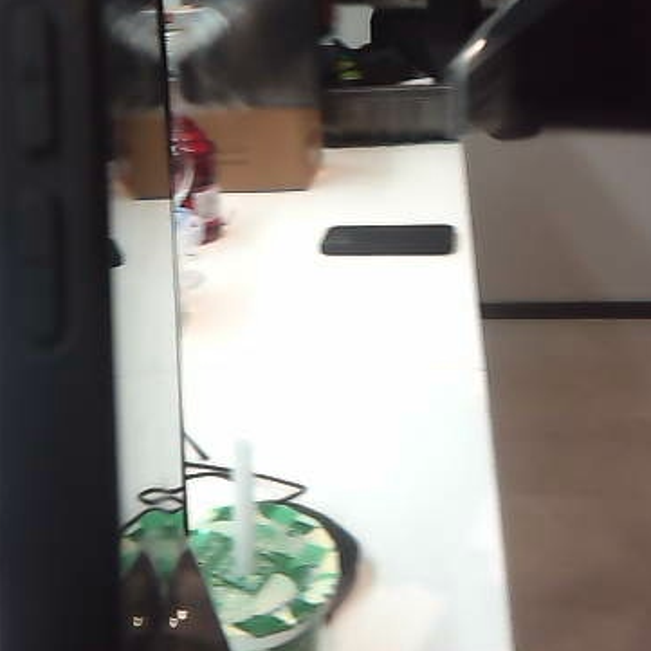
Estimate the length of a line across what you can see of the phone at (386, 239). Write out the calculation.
Physical span ≈ 16.0 cm
Opposite edges: (323, 239), (453, 239)
Span in pixels = 453 - 323 = 130 px
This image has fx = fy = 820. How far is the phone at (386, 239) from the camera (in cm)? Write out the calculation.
Depth = focal length × physical span / span in pixels = 820 × 16.0 / 130 = 100.9 cm
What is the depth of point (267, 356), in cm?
79.9
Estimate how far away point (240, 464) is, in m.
0.391
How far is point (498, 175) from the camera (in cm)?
228.5
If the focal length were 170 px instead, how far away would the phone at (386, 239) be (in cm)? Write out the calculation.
Depth = focal length × physical span / span in pixels = 170 × 16.0 / 130 = 20.9 cm
